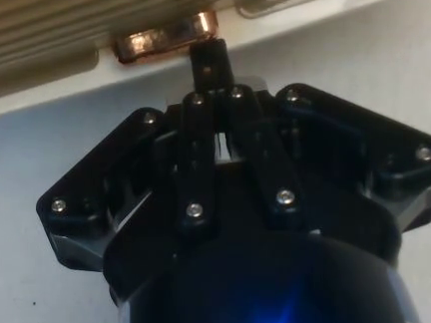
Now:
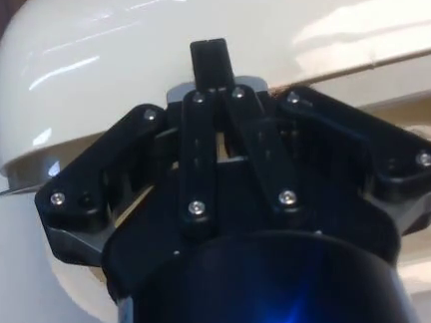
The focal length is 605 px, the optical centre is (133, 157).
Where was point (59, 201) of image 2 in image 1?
moved
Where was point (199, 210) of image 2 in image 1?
moved
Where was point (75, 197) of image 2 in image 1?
moved
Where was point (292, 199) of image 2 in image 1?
moved
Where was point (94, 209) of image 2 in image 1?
moved
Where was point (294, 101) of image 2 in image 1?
moved
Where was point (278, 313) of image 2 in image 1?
on the gripper
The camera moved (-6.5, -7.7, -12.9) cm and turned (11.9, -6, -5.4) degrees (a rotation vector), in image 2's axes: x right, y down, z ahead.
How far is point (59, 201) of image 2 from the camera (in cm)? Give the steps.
Same point in image 1: it moved, so can't triangulate
Depth by eye ≈ 17.0 cm
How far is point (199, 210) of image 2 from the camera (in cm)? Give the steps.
Same point in image 1: it moved, so can't triangulate
Depth by eye ≈ 14.7 cm
